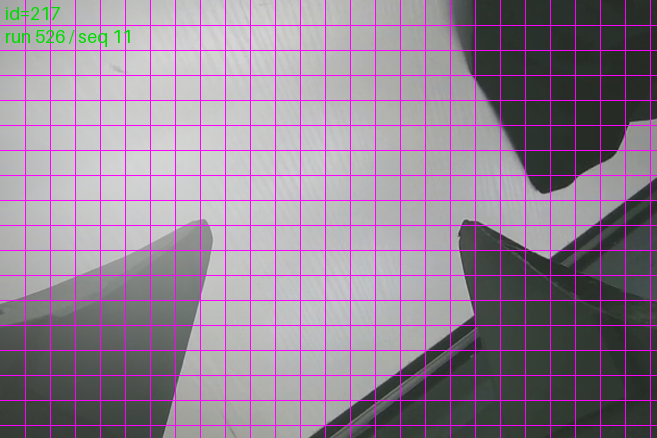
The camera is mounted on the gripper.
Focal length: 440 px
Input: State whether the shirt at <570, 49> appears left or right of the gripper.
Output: right
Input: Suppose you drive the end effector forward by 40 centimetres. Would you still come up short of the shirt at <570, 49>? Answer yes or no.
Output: no
